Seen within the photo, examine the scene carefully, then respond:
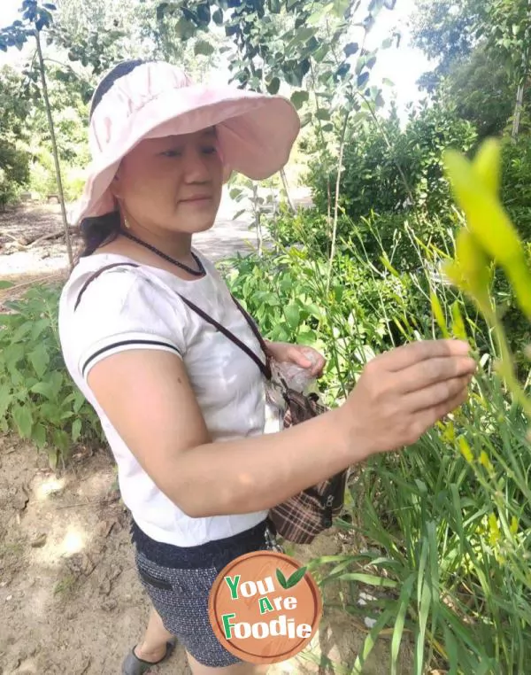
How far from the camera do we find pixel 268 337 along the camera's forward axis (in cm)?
234

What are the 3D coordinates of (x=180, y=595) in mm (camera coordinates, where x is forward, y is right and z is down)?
(1043, -176, 532)

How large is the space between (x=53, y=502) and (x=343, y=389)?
152 centimetres

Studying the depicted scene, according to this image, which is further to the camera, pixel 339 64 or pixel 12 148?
pixel 12 148

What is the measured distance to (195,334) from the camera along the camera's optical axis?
0.86 metres

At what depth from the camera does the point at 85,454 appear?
242 centimetres

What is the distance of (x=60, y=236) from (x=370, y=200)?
17.6 feet

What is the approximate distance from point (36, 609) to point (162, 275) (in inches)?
60.9

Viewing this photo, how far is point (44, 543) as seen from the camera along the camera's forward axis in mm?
2045

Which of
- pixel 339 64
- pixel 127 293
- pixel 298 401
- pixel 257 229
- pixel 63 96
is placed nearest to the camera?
pixel 127 293

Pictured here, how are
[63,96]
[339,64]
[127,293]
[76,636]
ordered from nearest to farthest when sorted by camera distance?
[127,293] → [76,636] → [339,64] → [63,96]

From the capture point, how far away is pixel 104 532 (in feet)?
6.82

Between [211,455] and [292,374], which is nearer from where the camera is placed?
[211,455]

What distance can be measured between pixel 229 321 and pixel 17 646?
1.47 metres

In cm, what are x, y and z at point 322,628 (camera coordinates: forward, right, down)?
(156, 18, 89)

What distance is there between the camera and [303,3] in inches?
82.7

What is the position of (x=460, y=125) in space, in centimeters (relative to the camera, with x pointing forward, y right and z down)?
(404, 156, -169)

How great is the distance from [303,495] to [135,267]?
1.99 ft

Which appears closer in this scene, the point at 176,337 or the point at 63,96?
the point at 176,337

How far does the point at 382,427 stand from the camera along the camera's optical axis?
52 centimetres

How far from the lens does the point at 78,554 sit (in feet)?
6.56

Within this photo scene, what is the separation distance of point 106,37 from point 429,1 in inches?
391

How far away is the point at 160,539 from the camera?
3.33 ft
